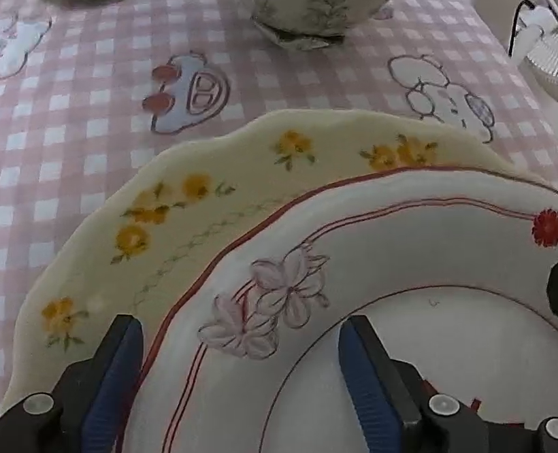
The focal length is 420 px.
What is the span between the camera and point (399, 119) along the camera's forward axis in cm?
14.8

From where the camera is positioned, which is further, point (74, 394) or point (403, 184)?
point (403, 184)

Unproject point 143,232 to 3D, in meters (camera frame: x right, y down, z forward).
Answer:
(-0.043, 0.002, 0.128)

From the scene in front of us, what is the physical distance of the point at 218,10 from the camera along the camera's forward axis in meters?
0.265

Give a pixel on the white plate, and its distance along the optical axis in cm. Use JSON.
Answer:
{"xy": [314, 442], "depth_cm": 11.3}

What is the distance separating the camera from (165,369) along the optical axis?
0.317 ft

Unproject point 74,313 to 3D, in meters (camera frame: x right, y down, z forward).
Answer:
(-0.060, 0.026, 0.112)

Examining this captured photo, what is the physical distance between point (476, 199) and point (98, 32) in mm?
251

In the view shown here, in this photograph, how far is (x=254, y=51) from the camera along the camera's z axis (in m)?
0.245

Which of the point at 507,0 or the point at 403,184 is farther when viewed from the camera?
the point at 507,0

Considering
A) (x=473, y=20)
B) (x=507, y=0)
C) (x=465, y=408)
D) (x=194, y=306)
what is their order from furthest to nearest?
(x=507, y=0) > (x=473, y=20) > (x=194, y=306) > (x=465, y=408)

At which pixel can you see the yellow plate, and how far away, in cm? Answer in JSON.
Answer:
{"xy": [169, 229], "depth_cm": 13.3}

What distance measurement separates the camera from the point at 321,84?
0.235 meters

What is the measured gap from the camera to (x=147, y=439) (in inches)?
3.45

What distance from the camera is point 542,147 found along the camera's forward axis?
23.7 centimetres

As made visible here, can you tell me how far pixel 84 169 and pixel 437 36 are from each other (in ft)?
0.871

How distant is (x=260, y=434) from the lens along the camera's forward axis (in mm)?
108

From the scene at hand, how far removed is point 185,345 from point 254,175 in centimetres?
6.6

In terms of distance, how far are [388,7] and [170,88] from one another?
0.192m
